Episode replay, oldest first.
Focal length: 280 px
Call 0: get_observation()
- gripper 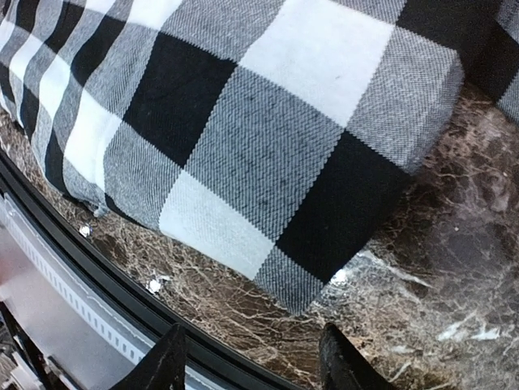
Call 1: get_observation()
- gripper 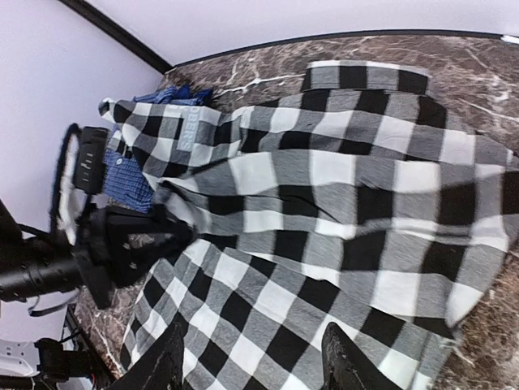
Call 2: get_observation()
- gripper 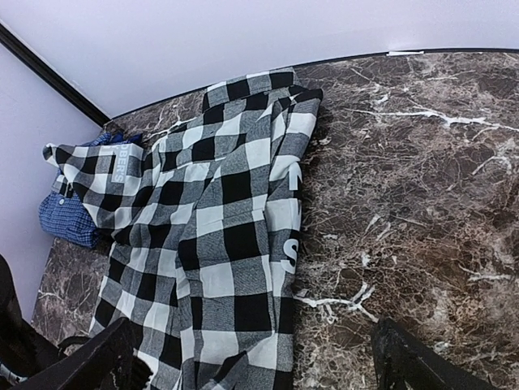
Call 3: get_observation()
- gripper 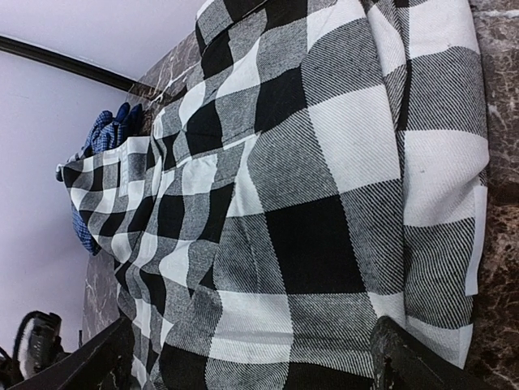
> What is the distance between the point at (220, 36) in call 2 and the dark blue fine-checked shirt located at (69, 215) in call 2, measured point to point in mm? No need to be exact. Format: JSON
{"result_mm": 450}
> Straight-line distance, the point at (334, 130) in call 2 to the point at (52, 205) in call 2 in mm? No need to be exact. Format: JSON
{"result_mm": 605}
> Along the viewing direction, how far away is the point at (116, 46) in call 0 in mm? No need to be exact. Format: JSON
{"result_mm": 108}
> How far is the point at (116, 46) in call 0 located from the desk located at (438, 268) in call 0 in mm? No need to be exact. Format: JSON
{"result_mm": 190}
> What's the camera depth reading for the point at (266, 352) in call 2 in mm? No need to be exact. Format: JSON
{"result_mm": 244}
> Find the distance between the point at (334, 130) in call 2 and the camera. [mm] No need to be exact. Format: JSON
{"result_mm": 354}
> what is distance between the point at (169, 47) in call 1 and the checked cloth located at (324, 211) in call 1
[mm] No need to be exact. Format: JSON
{"result_mm": 615}
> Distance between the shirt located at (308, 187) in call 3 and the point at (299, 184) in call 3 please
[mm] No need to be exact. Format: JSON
{"result_mm": 5}
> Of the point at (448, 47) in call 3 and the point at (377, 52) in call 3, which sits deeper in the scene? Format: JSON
{"result": "point at (377, 52) in call 3"}
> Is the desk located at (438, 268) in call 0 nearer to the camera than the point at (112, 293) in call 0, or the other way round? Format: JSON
{"result": "desk located at (438, 268) in call 0"}
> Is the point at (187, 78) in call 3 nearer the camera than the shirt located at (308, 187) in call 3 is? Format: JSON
{"result": false}
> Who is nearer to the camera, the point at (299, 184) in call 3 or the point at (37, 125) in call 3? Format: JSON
{"result": "point at (299, 184) in call 3"}
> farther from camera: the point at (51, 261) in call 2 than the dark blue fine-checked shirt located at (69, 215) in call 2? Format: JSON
{"result": true}
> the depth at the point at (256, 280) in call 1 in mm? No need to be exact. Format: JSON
{"result_mm": 326}
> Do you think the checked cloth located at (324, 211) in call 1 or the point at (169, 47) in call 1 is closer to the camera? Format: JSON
{"result": "checked cloth located at (324, 211) in call 1"}
